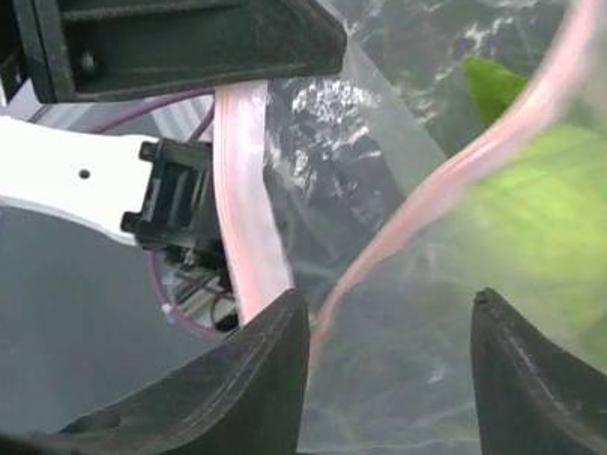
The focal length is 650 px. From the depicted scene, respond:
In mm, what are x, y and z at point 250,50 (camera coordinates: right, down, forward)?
(-15, -52, 196)

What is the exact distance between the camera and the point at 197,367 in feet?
0.325

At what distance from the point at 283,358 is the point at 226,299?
45.1 cm

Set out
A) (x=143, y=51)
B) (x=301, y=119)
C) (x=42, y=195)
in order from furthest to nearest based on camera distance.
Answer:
1. (x=42, y=195)
2. (x=301, y=119)
3. (x=143, y=51)

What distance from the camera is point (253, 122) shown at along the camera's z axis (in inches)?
8.21

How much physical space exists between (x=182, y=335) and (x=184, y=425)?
0.512 m

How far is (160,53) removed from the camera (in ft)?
0.630

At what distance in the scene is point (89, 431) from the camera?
7.3 cm

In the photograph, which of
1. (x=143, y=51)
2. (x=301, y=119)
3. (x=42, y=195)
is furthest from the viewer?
(x=42, y=195)

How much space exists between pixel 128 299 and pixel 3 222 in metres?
0.207

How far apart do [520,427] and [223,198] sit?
0.143 metres

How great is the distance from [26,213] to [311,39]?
59.4 cm

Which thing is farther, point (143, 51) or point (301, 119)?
point (301, 119)

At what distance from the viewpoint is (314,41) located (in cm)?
19.7

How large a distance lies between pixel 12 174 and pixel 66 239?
0.279 meters

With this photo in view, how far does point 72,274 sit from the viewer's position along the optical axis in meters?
0.660

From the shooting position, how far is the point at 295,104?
0.211m

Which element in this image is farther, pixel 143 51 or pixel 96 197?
pixel 96 197

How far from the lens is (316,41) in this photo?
0.197 m

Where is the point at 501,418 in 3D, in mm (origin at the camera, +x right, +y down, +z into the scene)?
(30, 29, 97)

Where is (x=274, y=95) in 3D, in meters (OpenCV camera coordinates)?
(-0.009, -0.042, 0.208)

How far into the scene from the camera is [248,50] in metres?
0.196
